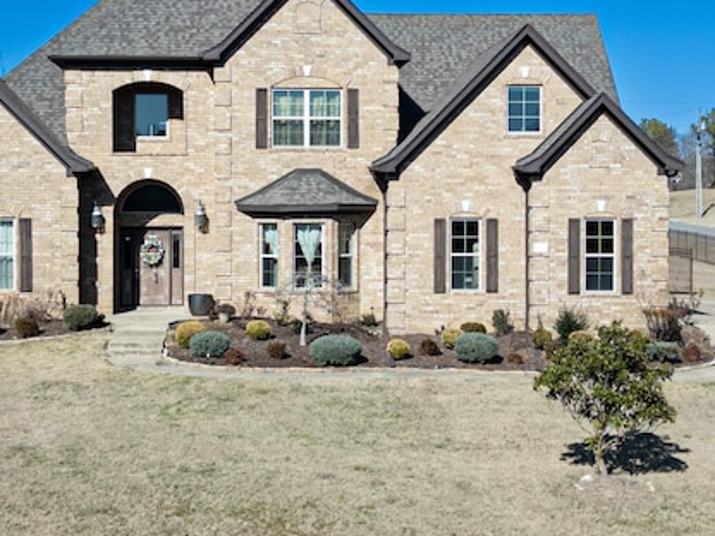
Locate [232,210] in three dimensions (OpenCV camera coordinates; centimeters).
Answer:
(-366, -169, 2381)

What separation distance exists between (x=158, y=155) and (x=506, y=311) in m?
11.4

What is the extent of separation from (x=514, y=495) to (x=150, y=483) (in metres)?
5.01

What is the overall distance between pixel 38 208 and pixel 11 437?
11.3 meters

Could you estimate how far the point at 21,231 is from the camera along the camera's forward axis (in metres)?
23.4

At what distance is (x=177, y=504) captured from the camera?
10.8 metres

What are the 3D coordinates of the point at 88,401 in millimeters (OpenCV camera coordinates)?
(-5243, 2586, 15990)

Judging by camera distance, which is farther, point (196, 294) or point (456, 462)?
point (196, 294)

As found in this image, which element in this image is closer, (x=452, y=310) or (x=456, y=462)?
(x=456, y=462)

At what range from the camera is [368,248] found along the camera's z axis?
2375cm

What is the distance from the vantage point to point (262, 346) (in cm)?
2052

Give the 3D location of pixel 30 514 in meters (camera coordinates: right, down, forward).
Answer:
(-4.11, 3.08, 10.36)

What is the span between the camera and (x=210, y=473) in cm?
1203

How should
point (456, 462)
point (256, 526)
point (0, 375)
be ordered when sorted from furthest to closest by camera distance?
point (0, 375) > point (456, 462) > point (256, 526)

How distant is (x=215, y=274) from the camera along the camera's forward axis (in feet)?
79.0

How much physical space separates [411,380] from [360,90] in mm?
9512

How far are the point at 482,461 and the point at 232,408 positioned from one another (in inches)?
205

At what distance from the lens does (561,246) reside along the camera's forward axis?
21636 mm

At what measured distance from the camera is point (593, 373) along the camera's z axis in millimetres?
11646

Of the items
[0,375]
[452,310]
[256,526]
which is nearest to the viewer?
[256,526]

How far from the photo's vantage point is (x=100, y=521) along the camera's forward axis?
1018 centimetres

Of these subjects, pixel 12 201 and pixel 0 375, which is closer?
pixel 0 375

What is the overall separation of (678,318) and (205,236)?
44.3 feet
